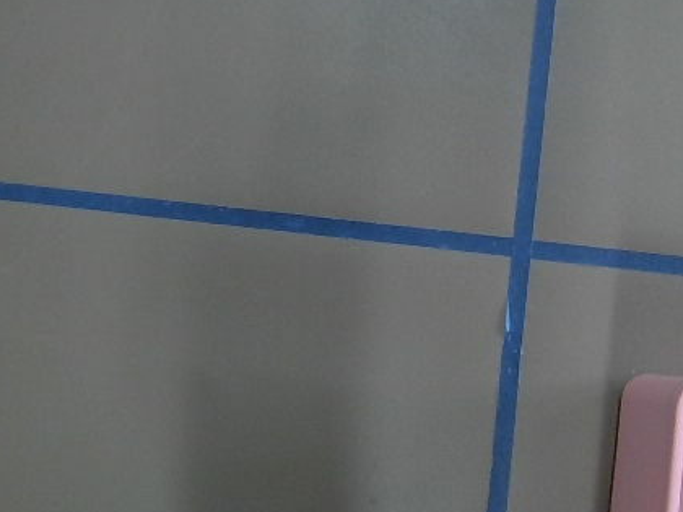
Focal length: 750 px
In this picture, how far from the camera is the spot at pixel (511, 69)? I need it in m. -> 0.401
What's the range from the camera to the spot at pixel (617, 259)? I need it in m. -> 0.392
What's the camera's distance to the spot at pixel (482, 21)? I need it in m. -> 0.403
How far away does the spot at pixel (130, 134) sit from the point where this was shot? I need it in m. -> 0.415
how far away is the spot at pixel (262, 33) from the camera in this shot
I need it in m. -> 0.412
